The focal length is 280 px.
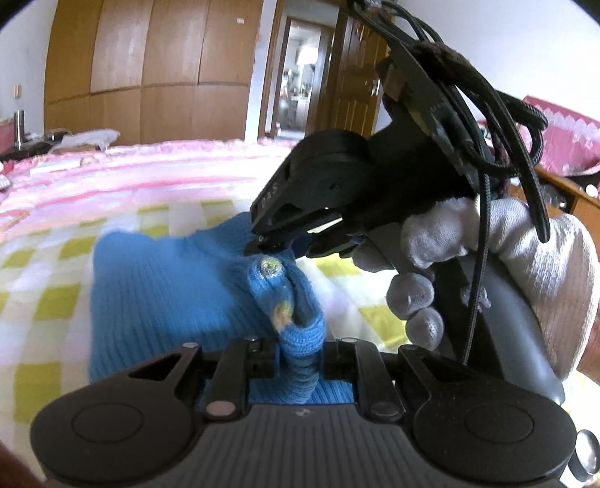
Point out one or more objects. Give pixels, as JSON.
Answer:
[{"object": "yellow-checked sheet", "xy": [45, 300]}, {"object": "small blue knitted sweater", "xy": [169, 285]}, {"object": "doorway", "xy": [300, 86]}]

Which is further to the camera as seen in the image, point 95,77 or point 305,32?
point 305,32

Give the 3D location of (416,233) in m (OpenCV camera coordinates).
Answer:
(0.047, -0.011, 0.109)

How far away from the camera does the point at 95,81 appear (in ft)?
4.142

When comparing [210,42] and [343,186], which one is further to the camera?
[210,42]

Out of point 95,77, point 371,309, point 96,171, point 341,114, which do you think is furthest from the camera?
point 341,114

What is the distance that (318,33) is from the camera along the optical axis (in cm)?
340.6

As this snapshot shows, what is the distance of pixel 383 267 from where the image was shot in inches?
5.98

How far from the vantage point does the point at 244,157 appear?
802 mm

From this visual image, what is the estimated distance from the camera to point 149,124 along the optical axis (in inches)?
65.38

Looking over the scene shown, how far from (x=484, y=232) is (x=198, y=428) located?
112 mm

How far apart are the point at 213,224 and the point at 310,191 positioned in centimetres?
28.4

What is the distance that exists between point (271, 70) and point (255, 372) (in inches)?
116.93

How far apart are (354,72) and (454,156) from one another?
286.9cm

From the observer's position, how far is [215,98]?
1.778 m

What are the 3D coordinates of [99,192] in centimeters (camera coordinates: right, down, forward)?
(-45.1, -15.1, 48.7)

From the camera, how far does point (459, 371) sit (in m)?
0.072

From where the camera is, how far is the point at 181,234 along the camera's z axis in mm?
349
